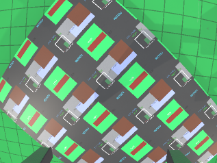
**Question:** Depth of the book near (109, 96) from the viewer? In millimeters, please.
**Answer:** The depth is 168 millimeters.

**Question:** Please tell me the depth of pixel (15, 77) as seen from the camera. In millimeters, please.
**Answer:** 169 millimeters from the camera.

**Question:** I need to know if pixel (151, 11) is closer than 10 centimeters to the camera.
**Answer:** Nope.

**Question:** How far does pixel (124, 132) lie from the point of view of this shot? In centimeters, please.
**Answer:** That's 17.4 centimeters.

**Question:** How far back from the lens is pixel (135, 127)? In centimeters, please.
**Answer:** Close to 17.3 centimeters.

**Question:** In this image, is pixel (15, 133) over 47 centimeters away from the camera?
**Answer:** Nope.

